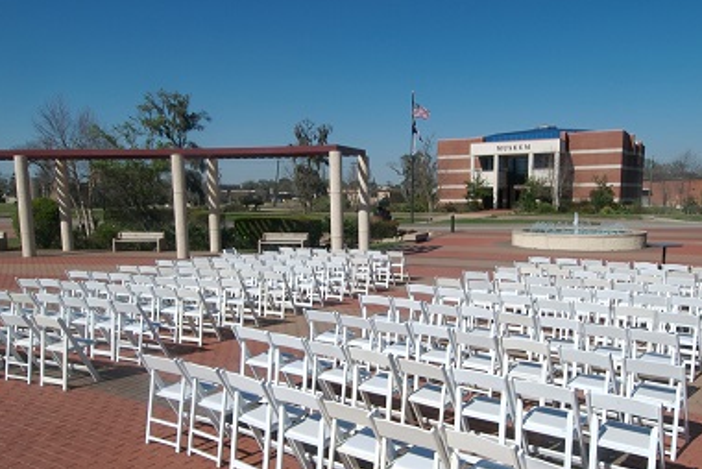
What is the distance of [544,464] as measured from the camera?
311 cm

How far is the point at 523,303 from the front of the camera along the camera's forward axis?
887 centimetres

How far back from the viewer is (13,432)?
596cm

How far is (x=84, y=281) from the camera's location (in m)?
12.1

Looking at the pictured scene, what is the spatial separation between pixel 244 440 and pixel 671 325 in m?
5.81

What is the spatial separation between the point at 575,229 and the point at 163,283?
19.0m

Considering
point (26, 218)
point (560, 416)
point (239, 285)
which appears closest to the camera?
point (560, 416)

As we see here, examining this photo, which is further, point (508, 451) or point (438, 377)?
point (438, 377)

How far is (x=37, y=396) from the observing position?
7.11 m

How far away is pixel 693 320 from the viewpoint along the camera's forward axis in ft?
24.1

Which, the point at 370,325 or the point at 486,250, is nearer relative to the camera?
the point at 370,325

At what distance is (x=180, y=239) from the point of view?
73.0 feet

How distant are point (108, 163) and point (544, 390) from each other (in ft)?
92.2

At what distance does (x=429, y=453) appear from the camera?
163 inches

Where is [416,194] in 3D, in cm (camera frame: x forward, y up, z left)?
(7188, 460, -783)

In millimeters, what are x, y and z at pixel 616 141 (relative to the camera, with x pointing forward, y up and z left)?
(66768, 10356, -29583)

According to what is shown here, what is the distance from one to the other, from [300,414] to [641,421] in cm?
336

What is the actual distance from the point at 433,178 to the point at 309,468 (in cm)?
7221

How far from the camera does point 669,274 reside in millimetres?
11145

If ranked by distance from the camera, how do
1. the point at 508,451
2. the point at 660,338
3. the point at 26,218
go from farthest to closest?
the point at 26,218, the point at 660,338, the point at 508,451

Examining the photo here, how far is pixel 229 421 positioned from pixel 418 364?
6.59 feet

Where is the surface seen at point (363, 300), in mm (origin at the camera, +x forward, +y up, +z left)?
(9319, -1013, -196)

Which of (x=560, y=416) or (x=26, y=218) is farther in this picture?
(x=26, y=218)
